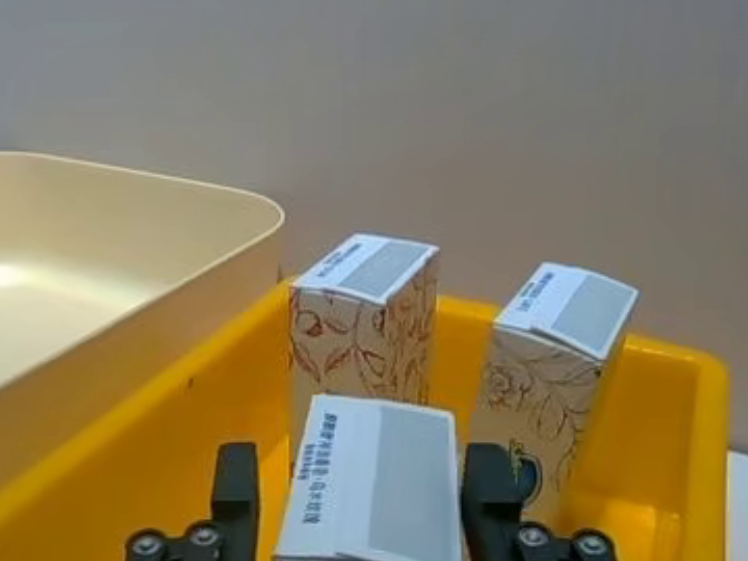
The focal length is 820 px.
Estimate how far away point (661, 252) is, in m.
0.36
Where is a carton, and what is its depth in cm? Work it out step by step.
Pixel: (366, 559)
Edge pixels: (284, 522), (460, 536)
Apparent span = √((460 − 284)² + (536 − 522)²) = 177 px
Real span ≈ 3.4 cm
Depth = focal length × real span / apparent span = 820 × 3.4 / 177 = 15.8 cm
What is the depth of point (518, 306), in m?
0.26
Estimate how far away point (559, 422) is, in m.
0.25
